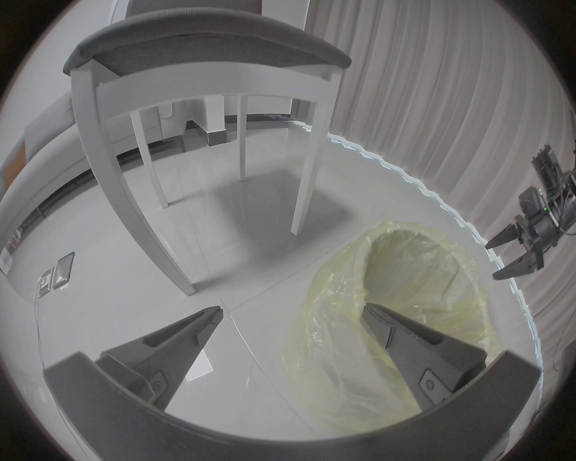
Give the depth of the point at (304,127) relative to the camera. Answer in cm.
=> The depth is 168 cm.
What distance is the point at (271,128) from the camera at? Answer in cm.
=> Its depth is about 141 cm.
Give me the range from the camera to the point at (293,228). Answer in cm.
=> Estimated at 46 cm.
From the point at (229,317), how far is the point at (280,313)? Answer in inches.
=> Around 4 in, point to point.
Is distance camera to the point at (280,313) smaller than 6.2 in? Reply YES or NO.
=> NO
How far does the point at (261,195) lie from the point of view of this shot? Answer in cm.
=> I'd estimate 59 cm.
